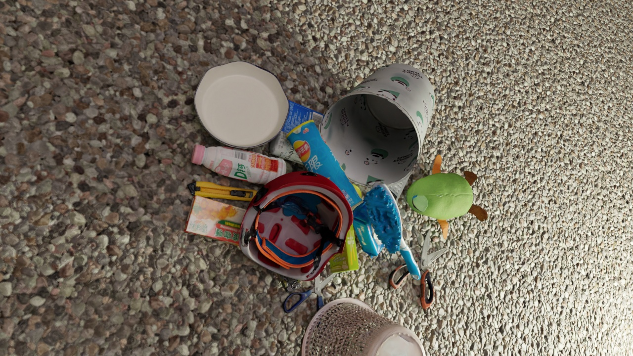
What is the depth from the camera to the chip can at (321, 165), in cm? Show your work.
Edges: (297, 125), (352, 210)
Actual size parallel to the image plane ≈ 21.8 cm
Apparent size = sqrt((352 - 297)^2 + (210 - 125)^2) = 101 px
Focal length ≈ 450 px
Depth = focal length * actual size / apparent size = 450 * 21.8 / 101 = 97.1 cm
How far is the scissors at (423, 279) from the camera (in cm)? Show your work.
Edges: (431, 235), (388, 282)
Actual size parallel to the image plane ≈ 16.4 cm
Apparent size = sqrt((431 - 388)^2 + (282 - 235)^2) = 64 px
Depth = focal length * actual size / apparent size = 450 * 16.4 / 64 = 115.3 cm
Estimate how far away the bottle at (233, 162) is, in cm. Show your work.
Edges: (193, 150), (286, 172)
Actual size parallel to the image plane ≈ 20.5 cm
Apparent size = sqrt((286 - 193)^2 + (172 - 150)^2) = 96 px
Depth = focal length * actual size / apparent size = 450 * 20.5 / 96 = 96.1 cm
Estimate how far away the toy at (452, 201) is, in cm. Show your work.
Edges: (431, 169), (487, 218)
Actual size parallel to the image plane ≈ 19.8 cm
Apparent size = sqrt((487 - 431)^2 + (218 - 169)^2) = 74 px
Depth = focal length * actual size / apparent size = 450 * 19.8 / 74 = 120.4 cm
